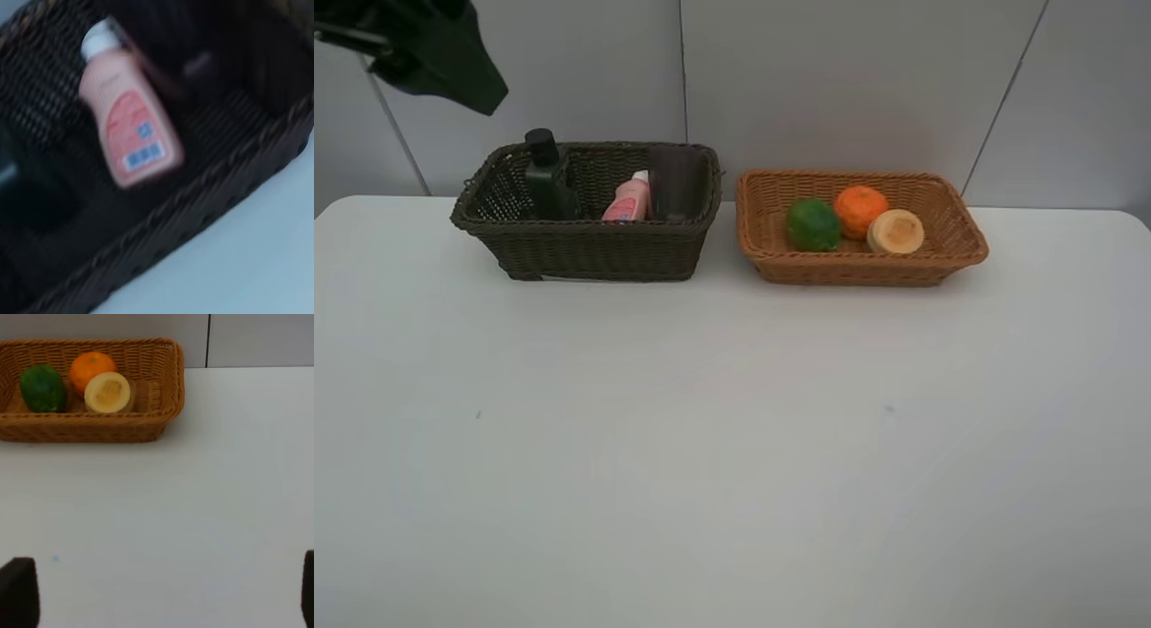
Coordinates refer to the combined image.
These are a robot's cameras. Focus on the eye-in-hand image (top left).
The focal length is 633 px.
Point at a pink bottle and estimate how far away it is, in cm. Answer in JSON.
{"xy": [129, 120], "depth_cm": 43.7}
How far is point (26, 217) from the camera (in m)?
0.442
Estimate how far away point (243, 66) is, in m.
0.454
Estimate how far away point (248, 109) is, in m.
0.468
